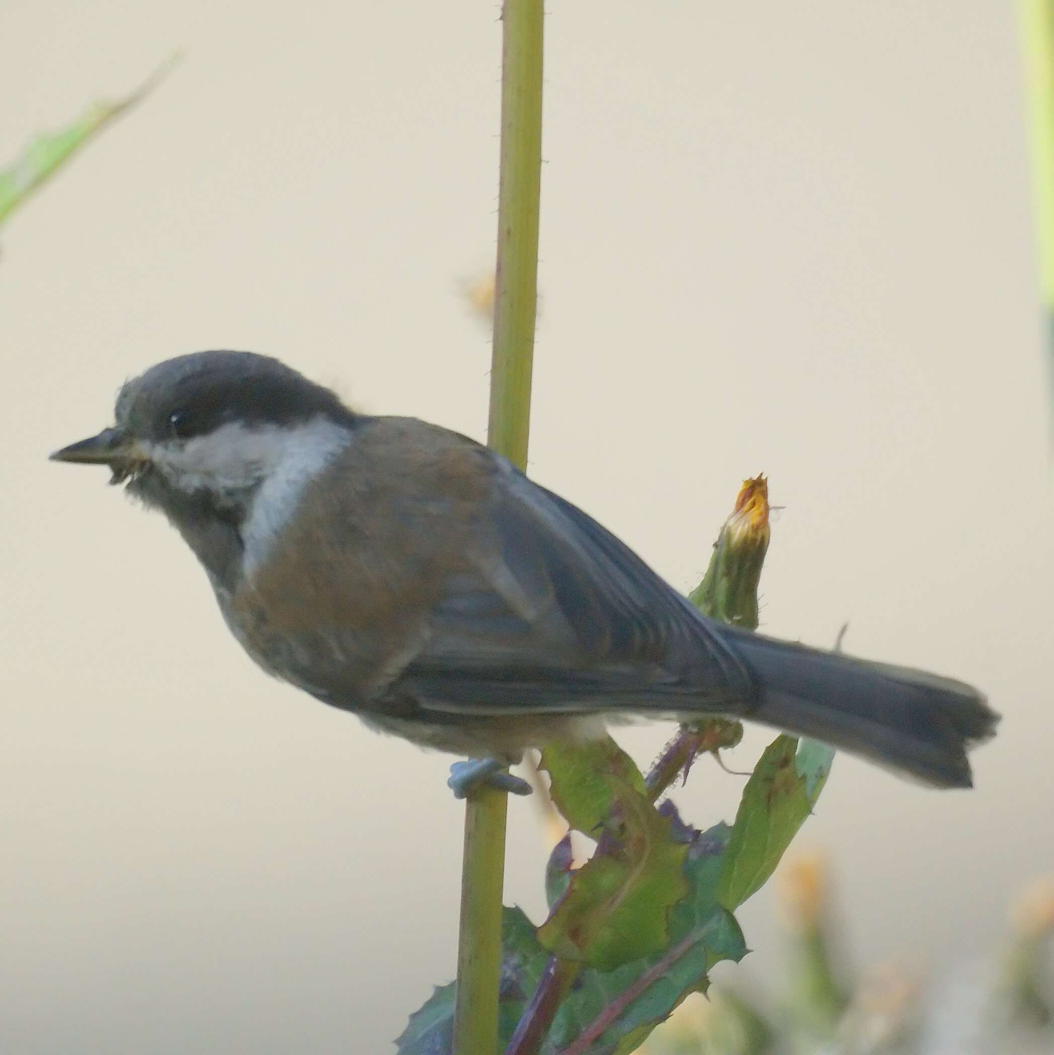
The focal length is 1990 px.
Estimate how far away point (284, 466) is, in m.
0.241
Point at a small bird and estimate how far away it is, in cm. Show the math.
Position in the image: (469, 586)
Opposite edges: (83, 440), (969, 782)
Size in pixels = √((969 - 83)² + (782 - 440)²) = 950 px
Actual size ≈ 11.2 cm
Distance = focal length × actual size / size in pixels = 1990 × 11.2 / 950 = 23.5 cm
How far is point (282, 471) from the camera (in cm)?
24.1
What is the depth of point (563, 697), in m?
0.226
